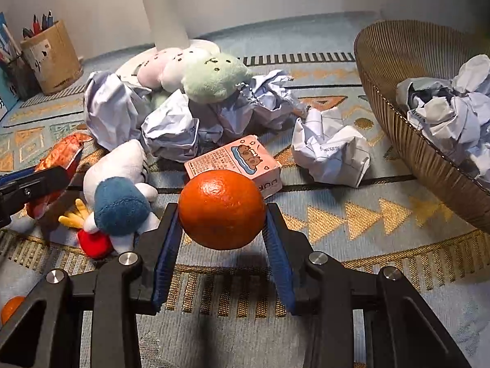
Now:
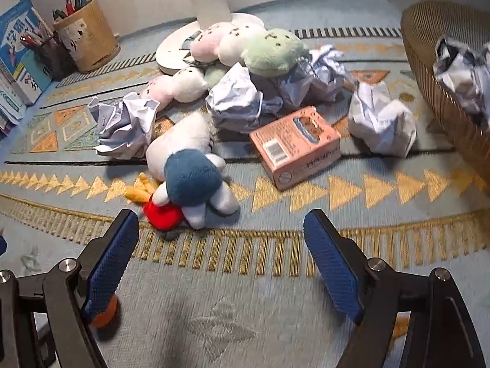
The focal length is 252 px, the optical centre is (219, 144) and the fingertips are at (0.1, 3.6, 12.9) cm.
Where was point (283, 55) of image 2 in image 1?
[222, 81]
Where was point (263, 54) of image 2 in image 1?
[201, 80]
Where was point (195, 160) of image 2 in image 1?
[122, 188]
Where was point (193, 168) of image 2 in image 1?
[119, 197]
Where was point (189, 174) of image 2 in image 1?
[113, 203]
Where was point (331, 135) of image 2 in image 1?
[270, 165]
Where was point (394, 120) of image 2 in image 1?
[343, 147]
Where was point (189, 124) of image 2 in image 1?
[122, 152]
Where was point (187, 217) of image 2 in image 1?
[115, 246]
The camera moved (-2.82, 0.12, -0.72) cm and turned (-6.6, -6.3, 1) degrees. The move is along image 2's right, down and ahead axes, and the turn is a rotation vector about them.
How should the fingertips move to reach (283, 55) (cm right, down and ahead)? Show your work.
In image 1: (222, 81)
Lens distortion: too large to triangulate
Depth ~ 17.3 cm
Right of the camera ~ 4.7 cm
Down from the camera ~ -6.5 cm
Offset = (right, down, depth) - fingertips = (4.7, -6.5, 17.3) - (0.1, 3.6, 12.9) = (4.6, -10.1, 4.4) cm
Between the fingers? no
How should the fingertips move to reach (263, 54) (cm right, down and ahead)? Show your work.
In image 1: (201, 80)
Lens distortion: too large to triangulate
Depth ~ 17.7 cm
Right of the camera ~ 3.2 cm
Down from the camera ~ -6.7 cm
Offset = (right, down, depth) - fingertips = (3.2, -6.7, 17.7) - (0.1, 3.6, 12.9) = (3.1, -10.3, 4.8) cm
Between the fingers? no
